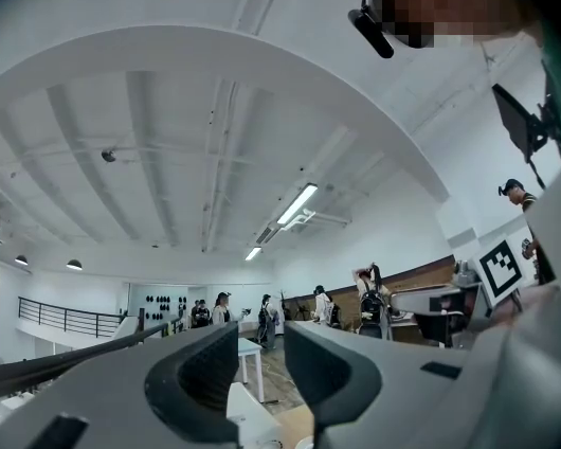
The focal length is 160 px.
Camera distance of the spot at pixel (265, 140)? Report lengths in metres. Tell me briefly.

The camera is separated from the spot at pixel (265, 140) by 2.404 m.

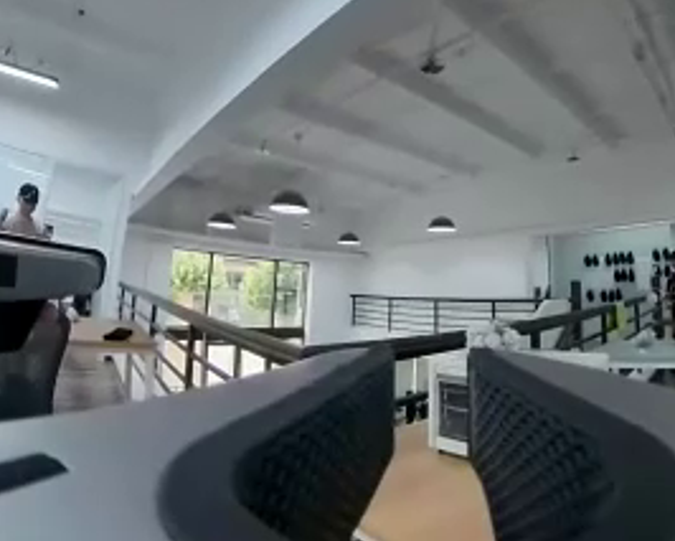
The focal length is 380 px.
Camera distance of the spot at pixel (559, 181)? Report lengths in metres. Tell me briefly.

The camera is separated from the spot at pixel (559, 181) by 6.121 m.

